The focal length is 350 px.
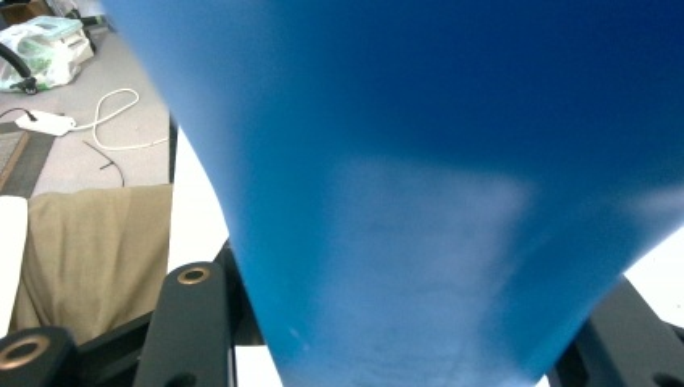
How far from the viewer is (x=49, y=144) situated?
1.329m

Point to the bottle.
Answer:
(436, 186)

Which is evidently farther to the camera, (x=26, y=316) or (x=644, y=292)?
(x=26, y=316)

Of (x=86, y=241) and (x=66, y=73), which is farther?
(x=66, y=73)

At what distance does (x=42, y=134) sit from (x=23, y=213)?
142.9cm

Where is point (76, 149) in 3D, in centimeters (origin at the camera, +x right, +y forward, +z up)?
(-99.5, 130.7, 16.4)

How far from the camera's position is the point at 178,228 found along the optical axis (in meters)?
0.208

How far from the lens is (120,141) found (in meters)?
1.330

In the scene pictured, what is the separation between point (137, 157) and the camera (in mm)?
1268

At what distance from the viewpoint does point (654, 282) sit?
17.5cm

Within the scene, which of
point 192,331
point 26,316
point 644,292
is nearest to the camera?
point 192,331

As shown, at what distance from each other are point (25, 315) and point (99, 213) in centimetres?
10.1

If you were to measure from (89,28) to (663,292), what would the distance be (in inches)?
98.30

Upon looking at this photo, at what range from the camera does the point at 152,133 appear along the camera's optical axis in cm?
136.2

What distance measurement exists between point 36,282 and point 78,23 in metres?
1.972

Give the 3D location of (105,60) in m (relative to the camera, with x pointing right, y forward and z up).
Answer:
(-1.223, 1.804, 0.687)

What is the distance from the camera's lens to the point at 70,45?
1649 millimetres

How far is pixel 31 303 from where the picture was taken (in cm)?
25.8
